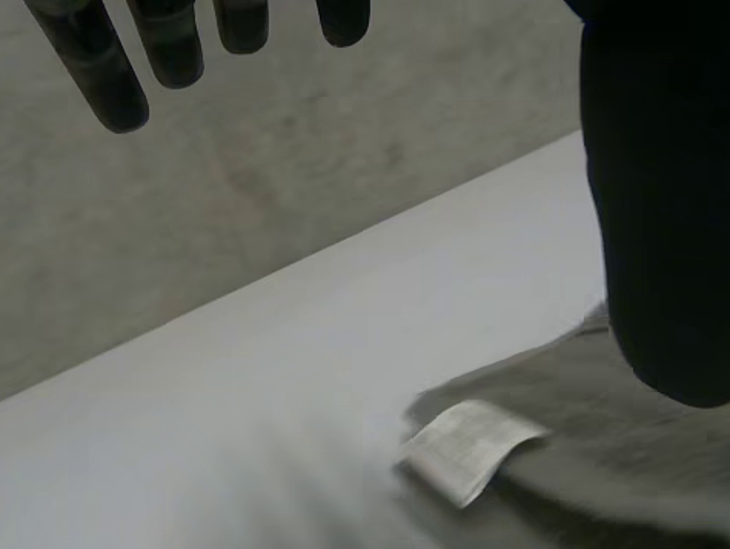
proximity winner pixel [71, 386] vs pixel [418, 474]: Pixel [418, 474].
proximity winner pixel [331, 243] vs pixel [520, 214]: Pixel [520, 214].
proximity winner pixel [91, 163] vs pixel [146, 439]: Pixel [146, 439].
